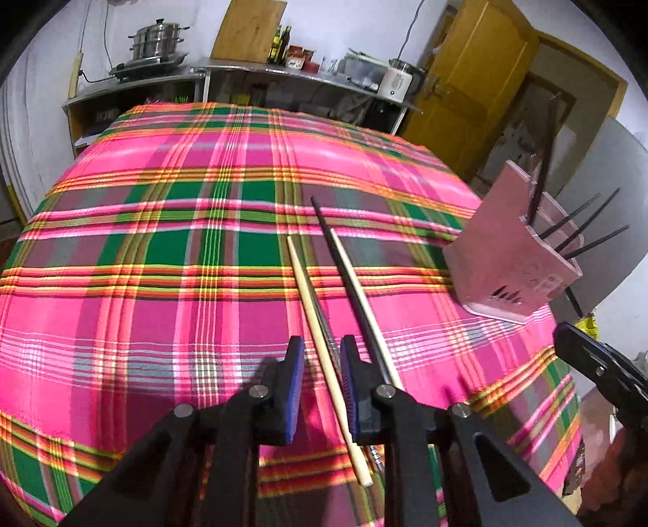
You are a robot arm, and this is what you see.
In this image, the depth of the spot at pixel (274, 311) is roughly 169 mm.
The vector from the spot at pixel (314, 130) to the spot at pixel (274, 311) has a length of 367 mm.
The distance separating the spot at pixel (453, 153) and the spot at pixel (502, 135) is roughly 1945 mm.
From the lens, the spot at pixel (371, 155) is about 392 mm away.
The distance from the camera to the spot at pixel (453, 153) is 1486 mm.
